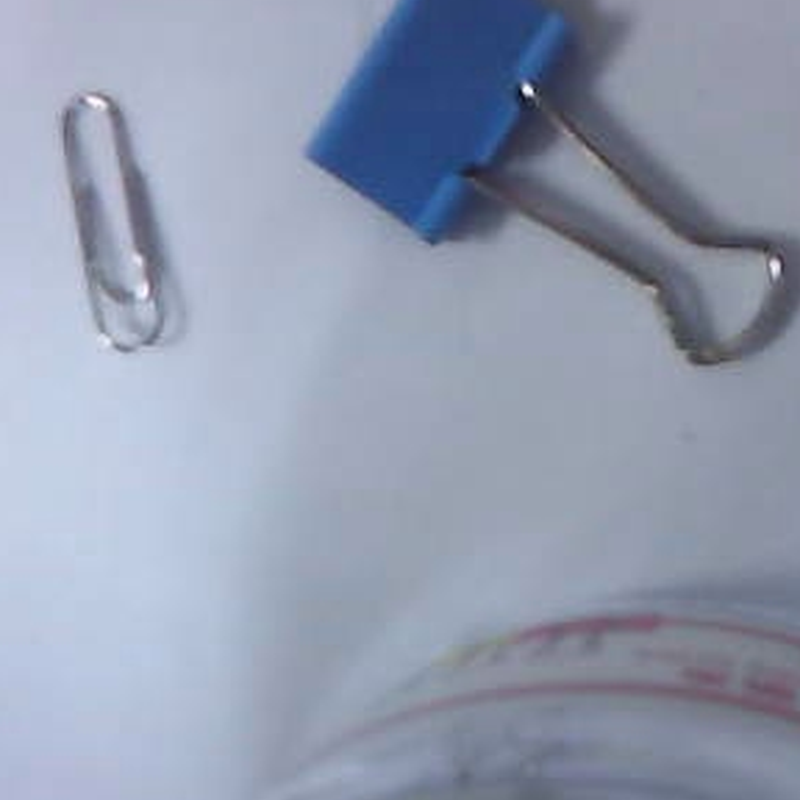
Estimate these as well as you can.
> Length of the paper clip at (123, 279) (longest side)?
About 28 millimetres.
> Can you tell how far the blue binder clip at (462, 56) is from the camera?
It's about 124 millimetres away.
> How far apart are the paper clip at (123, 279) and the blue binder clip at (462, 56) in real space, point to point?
roughly 47 millimetres
